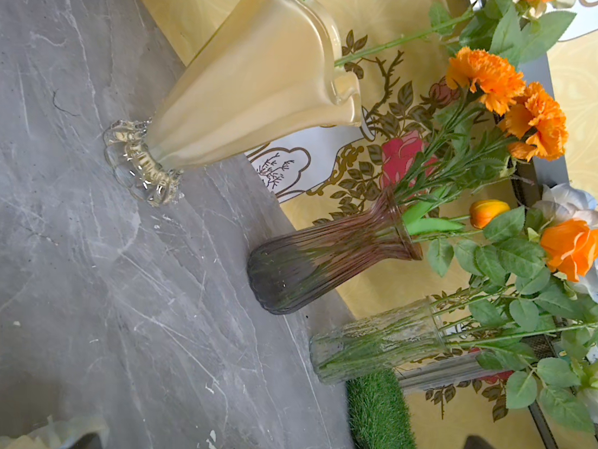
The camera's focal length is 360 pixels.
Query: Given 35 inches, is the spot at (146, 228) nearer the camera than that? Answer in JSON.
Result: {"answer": true}
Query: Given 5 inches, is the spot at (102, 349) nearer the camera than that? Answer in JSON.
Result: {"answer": false}
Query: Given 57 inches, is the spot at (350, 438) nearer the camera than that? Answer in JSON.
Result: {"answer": true}
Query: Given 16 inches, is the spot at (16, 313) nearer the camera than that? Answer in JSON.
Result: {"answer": true}
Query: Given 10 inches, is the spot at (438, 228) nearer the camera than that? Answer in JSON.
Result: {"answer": false}
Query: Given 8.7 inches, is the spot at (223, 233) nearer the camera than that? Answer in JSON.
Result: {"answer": false}
